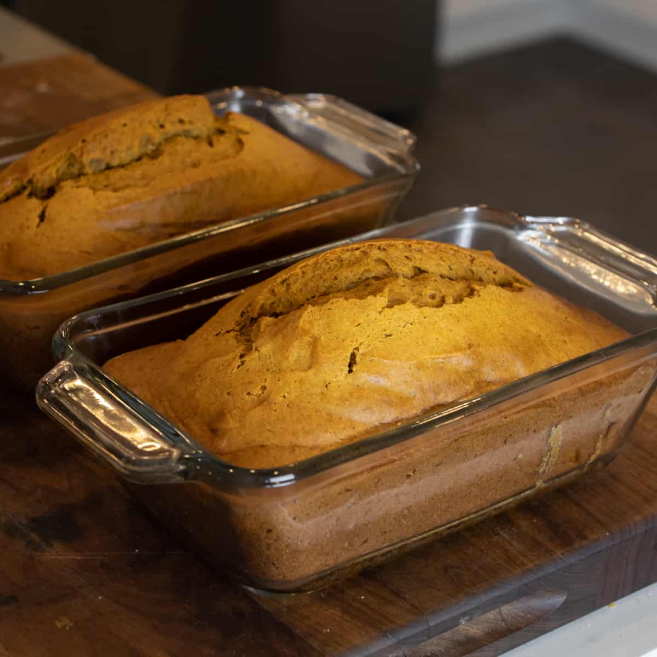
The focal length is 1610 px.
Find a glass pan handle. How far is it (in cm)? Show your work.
Pixel: (108, 426)
Edge pixels: (44, 376), (180, 480)
Size in the image = √((180 - 44)² + (480 - 376)²) = 171 px
Actual size ≈ 6.5 cm
Distance = focal length · actual size / size in the image = 1610 · 6.5 / 171 = 61.2 cm
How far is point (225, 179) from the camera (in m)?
0.816
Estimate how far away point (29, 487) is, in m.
0.695
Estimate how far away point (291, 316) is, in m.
0.667
